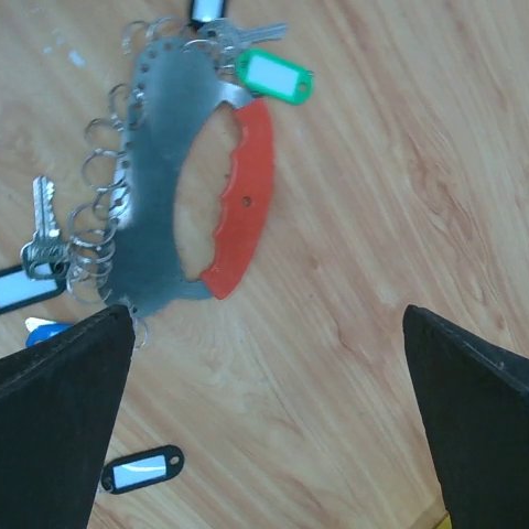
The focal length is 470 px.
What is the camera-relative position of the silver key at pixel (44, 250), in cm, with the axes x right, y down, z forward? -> [-11.6, -0.6, 24.1]
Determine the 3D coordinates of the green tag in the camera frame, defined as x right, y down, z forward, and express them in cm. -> [0.2, -10.6, 27.2]
